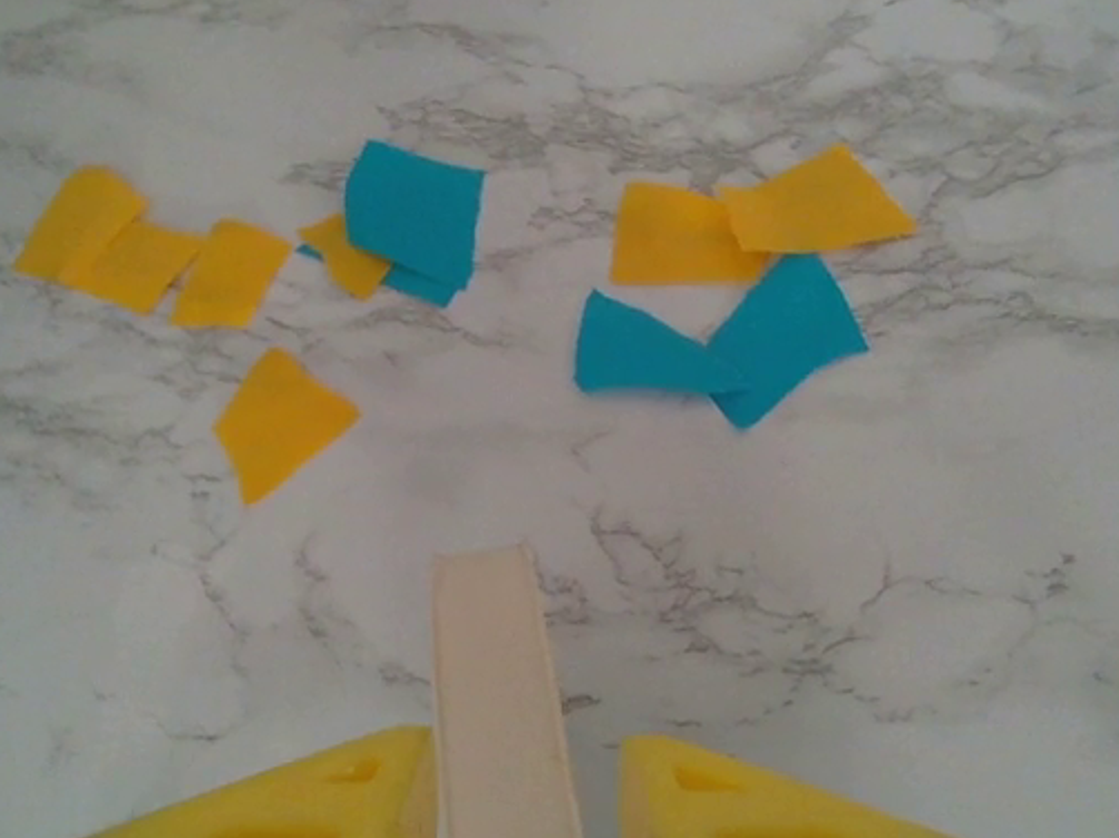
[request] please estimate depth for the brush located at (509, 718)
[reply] 8.6 centimeters
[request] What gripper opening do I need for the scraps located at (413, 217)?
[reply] 5.8 centimeters
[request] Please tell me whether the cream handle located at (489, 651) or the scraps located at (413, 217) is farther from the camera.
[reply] The scraps
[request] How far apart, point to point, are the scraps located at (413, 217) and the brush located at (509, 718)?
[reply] 30.3 centimeters
